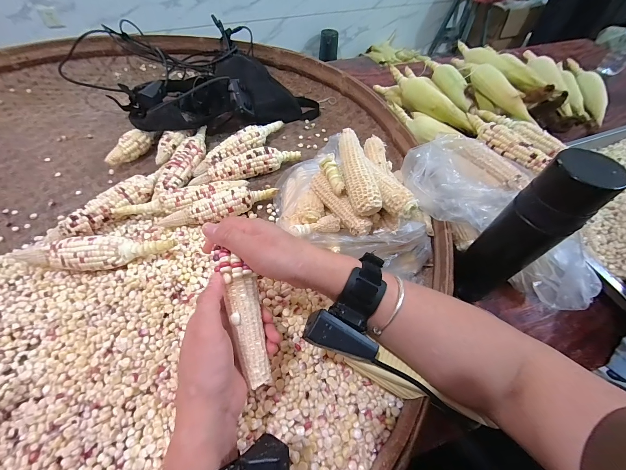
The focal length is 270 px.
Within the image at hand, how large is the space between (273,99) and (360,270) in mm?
555

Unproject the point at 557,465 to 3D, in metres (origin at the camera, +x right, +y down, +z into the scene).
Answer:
(0.192, 0.181, 0.212)

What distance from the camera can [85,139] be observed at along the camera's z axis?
0.623 meters

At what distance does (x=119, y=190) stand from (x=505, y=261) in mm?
610

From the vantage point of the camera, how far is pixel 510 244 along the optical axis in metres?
0.334

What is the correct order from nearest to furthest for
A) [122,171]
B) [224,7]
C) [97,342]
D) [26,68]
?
1. [97,342]
2. [122,171]
3. [26,68]
4. [224,7]

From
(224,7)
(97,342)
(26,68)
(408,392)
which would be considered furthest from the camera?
(224,7)

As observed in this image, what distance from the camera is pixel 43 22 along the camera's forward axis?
154.4 centimetres

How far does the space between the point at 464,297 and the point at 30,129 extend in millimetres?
1002

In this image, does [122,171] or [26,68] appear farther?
[26,68]

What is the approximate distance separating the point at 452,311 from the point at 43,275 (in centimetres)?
56.5

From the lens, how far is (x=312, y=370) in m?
0.338

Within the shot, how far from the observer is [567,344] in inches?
15.49

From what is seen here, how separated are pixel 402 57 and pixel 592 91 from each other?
6.371ft

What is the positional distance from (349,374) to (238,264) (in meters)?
0.201

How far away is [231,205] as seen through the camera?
0.465m

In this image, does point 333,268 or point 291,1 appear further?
point 291,1

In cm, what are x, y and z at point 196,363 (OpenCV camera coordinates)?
(-9.3, 10.2, 21.4)

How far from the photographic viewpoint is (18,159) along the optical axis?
23.20 inches

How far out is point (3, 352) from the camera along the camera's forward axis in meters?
0.355

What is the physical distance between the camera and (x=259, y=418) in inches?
12.35

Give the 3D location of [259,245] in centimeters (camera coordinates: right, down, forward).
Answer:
(-5.0, 1.0, 24.8)

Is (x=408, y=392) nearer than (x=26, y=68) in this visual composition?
Yes
